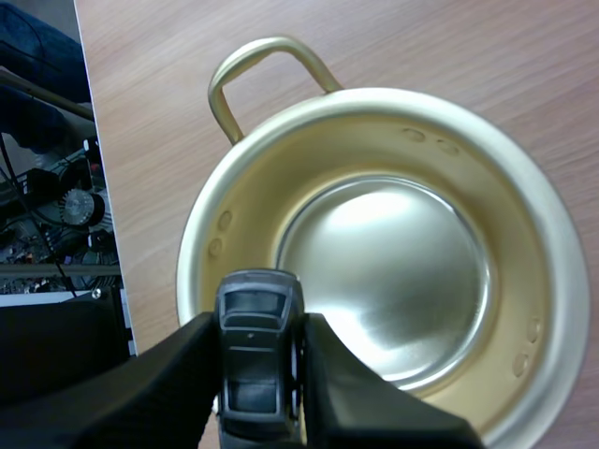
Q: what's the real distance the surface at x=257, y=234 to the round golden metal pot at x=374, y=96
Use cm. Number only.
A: 10.1
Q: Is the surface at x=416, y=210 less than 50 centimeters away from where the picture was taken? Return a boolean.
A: true
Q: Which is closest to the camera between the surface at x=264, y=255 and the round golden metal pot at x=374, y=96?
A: round golden metal pot at x=374, y=96
